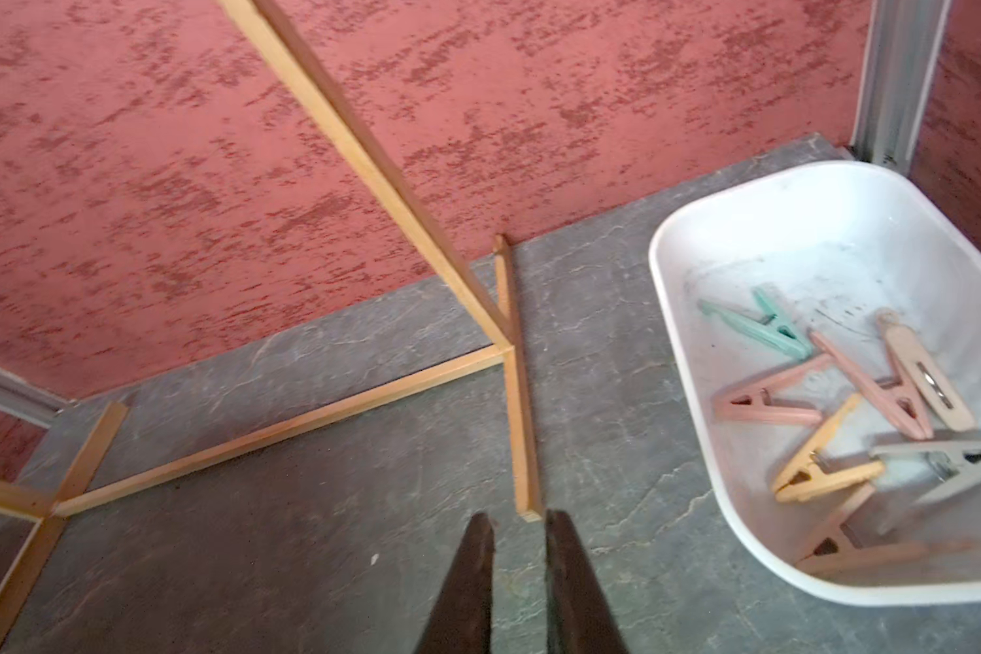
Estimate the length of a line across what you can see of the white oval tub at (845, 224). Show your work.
Real span ≈ 24.5 cm
Edge pixels: (845, 160), (972, 602)
Apparent span = √((972 − 845)² + (602 − 160)²) = 460 px
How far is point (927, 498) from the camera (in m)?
0.229
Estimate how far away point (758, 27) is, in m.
0.353
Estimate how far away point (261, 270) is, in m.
0.521
